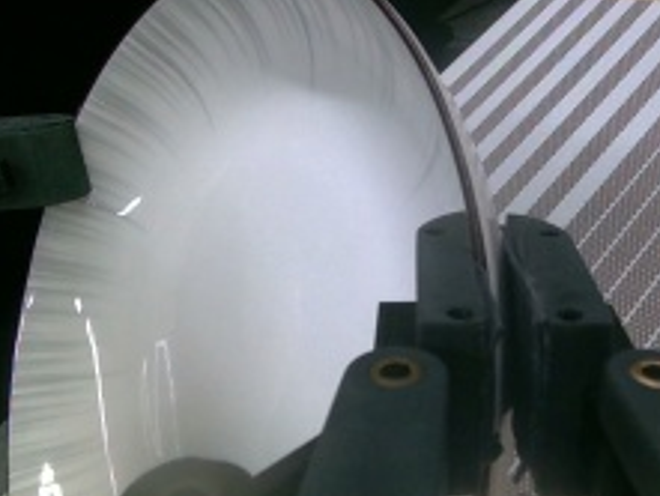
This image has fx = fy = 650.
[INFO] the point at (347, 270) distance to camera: 16.9 cm
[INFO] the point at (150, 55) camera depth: 20.0 cm
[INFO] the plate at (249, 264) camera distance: 19.6 cm
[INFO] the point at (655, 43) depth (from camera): 32.9 cm
